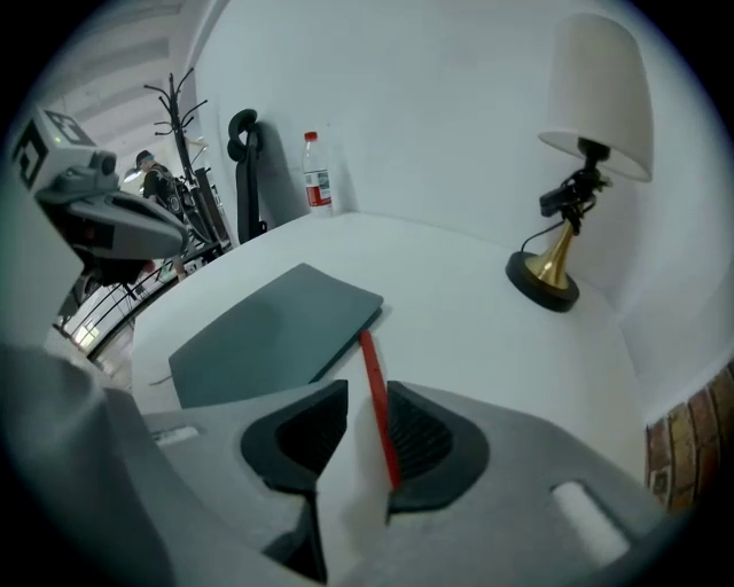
the pen at <375, 390> camera distance - 13.0 cm
the spot at <322, 209> observed depth - 45.1 cm
distance camera to the spot at <366, 344> - 16.0 cm
dist the spot at <460, 353> to the pen at <375, 390> - 9.1 cm
shallower of the spot at <460, 353> and the spot at <272, 248> - The spot at <460, 353>
spatial distance the spot at <366, 344> to the spot at <322, 209> - 42.5 cm
